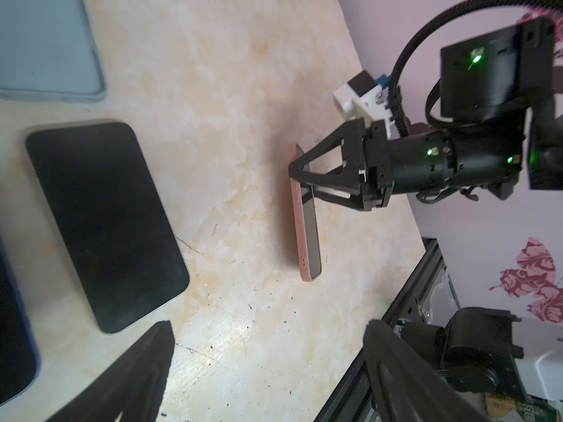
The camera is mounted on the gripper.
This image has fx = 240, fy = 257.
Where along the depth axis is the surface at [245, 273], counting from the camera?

0.251 m from the camera.

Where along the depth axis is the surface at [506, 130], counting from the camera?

0.214 m from the camera.

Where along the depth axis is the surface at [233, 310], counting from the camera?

0.236 m from the camera.

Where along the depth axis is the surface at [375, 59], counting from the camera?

0.596 m from the camera.

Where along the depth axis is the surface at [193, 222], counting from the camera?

0.223 m from the camera.

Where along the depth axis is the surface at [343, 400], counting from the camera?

0.314 m from the camera.

